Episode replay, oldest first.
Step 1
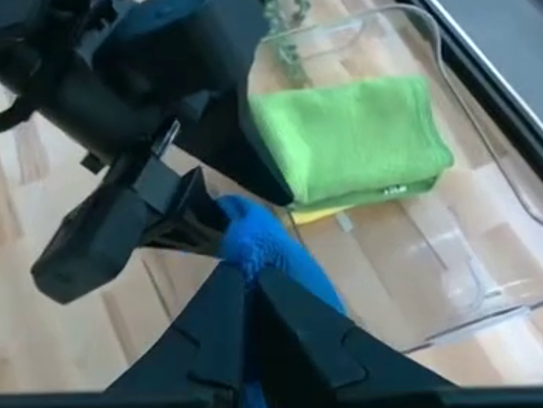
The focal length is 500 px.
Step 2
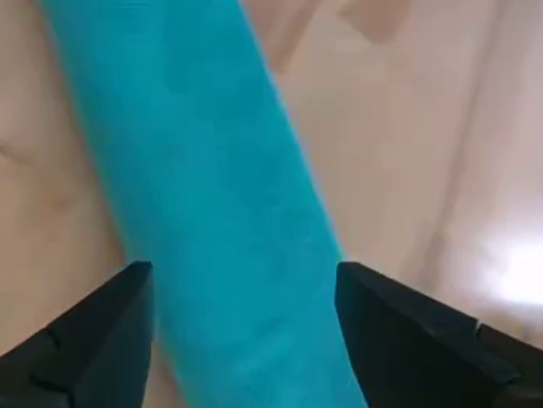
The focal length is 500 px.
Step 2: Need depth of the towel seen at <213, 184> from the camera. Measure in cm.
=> approximately 17.4 centimeters
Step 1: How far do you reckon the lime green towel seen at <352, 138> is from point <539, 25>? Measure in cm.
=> approximately 161.3 centimeters
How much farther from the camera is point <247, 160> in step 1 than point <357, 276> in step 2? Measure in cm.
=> 17.9 centimeters
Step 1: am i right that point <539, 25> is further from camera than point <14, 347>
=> yes
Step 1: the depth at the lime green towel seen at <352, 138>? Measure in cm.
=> approximately 42.9 centimeters
